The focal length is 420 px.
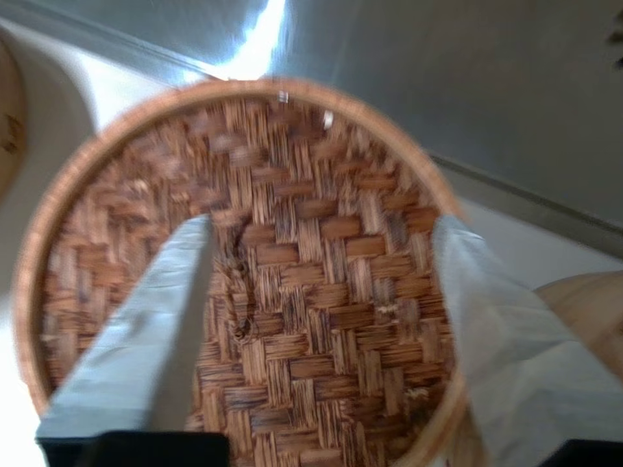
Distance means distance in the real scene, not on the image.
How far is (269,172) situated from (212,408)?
145 mm

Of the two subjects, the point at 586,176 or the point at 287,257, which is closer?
the point at 287,257

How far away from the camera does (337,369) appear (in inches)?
9.44

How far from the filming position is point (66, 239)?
262 millimetres

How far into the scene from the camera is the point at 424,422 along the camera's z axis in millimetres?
239

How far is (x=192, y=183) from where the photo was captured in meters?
0.262

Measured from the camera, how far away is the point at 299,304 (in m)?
0.244

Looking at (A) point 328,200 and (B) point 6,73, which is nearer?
(A) point 328,200

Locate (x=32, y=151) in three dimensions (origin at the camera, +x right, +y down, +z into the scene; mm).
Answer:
(-258, -76, 371)

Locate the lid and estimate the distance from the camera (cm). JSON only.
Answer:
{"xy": [301, 311], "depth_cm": 24.4}

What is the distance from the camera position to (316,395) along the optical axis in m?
0.238

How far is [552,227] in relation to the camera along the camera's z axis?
34.9 centimetres

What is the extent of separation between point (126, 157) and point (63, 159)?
136 mm

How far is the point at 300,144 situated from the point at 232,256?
0.273 ft

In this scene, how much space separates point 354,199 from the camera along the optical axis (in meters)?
0.258

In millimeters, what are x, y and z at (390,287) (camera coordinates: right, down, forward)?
(46, 32, 248)

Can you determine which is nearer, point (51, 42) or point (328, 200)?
point (328, 200)

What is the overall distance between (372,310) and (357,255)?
33 millimetres
